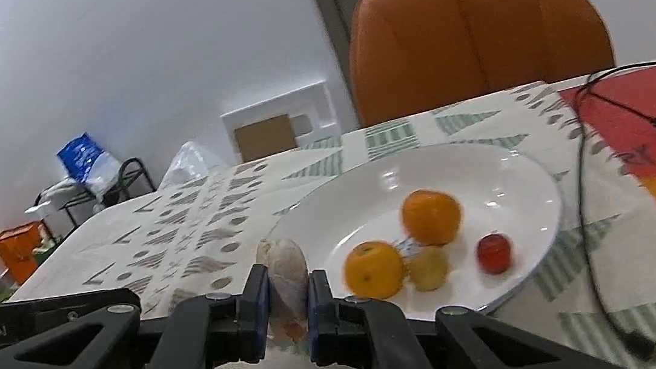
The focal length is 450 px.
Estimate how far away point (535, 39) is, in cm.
69.8
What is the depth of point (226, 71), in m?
1.826
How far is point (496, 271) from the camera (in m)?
0.248
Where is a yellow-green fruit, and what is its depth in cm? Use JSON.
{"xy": [430, 265], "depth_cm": 26.0}
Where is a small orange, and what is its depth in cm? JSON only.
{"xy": [376, 265], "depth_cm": 26.8}
